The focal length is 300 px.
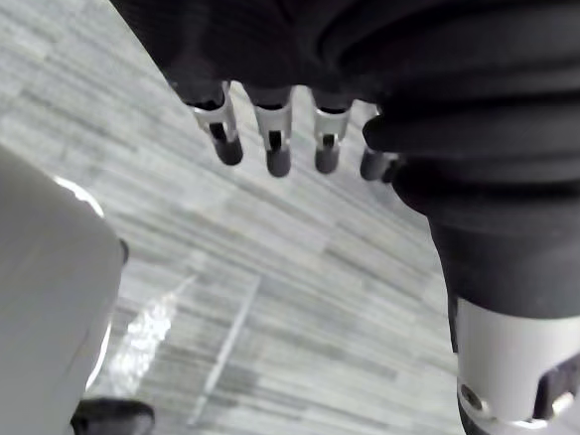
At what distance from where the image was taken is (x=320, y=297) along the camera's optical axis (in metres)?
0.70

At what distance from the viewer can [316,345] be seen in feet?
2.24

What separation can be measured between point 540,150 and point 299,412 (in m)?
0.74

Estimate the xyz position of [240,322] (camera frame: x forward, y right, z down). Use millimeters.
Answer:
(620, -100, 217)

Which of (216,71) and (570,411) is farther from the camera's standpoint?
(570,411)

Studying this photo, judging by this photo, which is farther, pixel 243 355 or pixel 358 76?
pixel 243 355

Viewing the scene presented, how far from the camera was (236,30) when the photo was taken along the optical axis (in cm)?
7.0

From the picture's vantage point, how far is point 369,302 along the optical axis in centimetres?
75.0

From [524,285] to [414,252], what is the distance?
2.696ft

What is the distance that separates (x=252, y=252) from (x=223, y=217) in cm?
9.6

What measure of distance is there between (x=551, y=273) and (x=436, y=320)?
90.7cm

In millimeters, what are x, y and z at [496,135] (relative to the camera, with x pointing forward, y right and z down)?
(50, 35, -14)

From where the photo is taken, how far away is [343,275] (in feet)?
2.38

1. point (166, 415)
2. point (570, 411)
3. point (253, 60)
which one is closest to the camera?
point (253, 60)

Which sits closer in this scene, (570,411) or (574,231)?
(574,231)

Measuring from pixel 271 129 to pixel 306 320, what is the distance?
596 millimetres

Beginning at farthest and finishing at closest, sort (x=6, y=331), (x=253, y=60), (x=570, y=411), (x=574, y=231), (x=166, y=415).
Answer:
(x=570, y=411) > (x=166, y=415) > (x=6, y=331) > (x=253, y=60) > (x=574, y=231)

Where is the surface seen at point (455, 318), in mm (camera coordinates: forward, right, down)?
(95, 54, 33)

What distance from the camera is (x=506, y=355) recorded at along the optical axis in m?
0.09

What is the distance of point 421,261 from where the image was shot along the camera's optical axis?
0.83m

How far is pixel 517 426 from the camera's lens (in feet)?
0.35

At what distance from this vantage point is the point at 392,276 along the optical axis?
78.6cm

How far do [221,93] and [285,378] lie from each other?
26.01 inches
